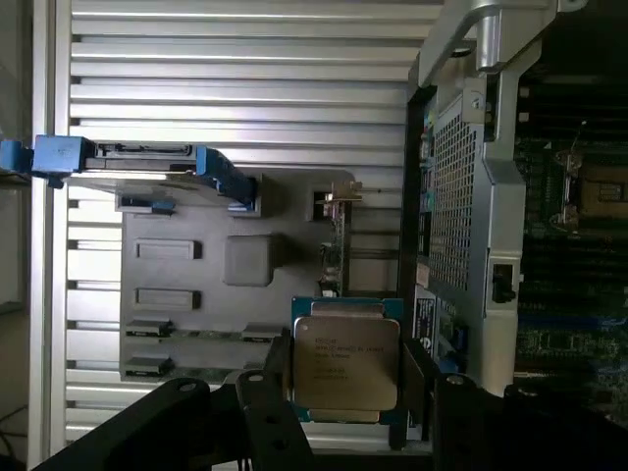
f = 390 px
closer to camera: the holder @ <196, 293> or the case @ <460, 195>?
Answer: The case
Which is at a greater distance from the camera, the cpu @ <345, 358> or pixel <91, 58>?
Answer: Pixel <91, 58>
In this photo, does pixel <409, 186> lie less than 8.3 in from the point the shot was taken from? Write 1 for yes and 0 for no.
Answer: 0
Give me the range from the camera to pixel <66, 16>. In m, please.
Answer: 0.371 m
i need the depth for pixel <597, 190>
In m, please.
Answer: 0.337 m
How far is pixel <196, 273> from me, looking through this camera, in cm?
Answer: 36.3 cm
